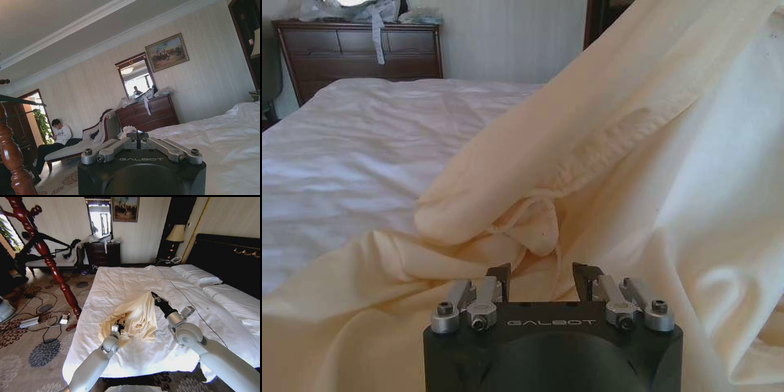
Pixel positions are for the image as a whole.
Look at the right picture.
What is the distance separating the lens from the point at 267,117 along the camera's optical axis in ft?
9.556

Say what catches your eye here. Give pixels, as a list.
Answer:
- clothes (604,189)

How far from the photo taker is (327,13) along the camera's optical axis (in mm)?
2427

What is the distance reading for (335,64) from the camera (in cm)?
253.3

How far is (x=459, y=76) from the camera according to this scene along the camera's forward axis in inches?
129.16

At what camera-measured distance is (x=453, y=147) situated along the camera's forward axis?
602mm

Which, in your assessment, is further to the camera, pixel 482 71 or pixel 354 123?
pixel 482 71

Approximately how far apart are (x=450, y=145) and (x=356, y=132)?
244 millimetres

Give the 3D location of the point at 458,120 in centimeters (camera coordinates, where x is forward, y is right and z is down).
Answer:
(79.9, -16.6, -19.9)

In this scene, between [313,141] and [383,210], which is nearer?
[383,210]

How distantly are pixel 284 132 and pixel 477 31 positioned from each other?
2.922 m

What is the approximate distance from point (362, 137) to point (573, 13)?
3376mm

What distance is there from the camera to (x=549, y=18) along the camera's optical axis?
3.313 meters

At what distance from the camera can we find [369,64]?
8.532 feet

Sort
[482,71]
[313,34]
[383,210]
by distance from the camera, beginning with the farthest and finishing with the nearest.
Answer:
[482,71], [313,34], [383,210]

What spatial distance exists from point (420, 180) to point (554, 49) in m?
3.411

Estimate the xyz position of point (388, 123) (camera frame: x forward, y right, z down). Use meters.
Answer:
(0.768, -0.326, -0.184)

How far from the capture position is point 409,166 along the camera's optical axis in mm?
515
